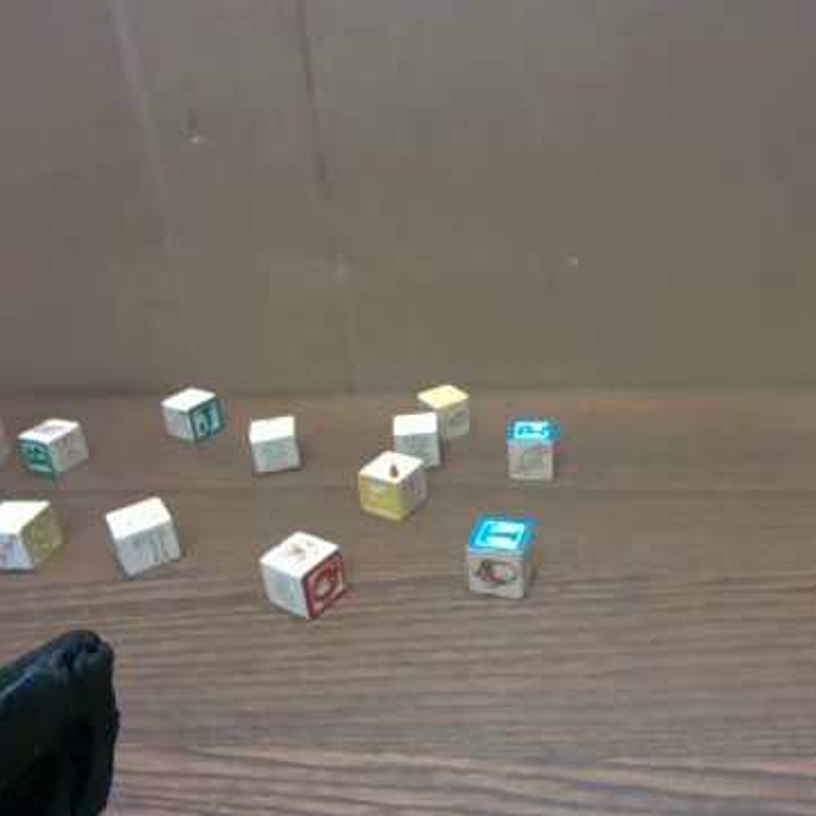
With 30 cm more along my pointing direction, would I still be short of the wooden cube @ (302, 567)? Return a boolean.
=> False
what's the side-to-side gap from the fingers to the pale cube @ (139, 524)
=> 21.0 cm to the left or so.
Give me the fingertip distance to the bee cube @ (497, 556).
=> 29.2 cm.
You're trying to reach the wooden cube @ (302, 567). Move left or right?
=> Easy: left.
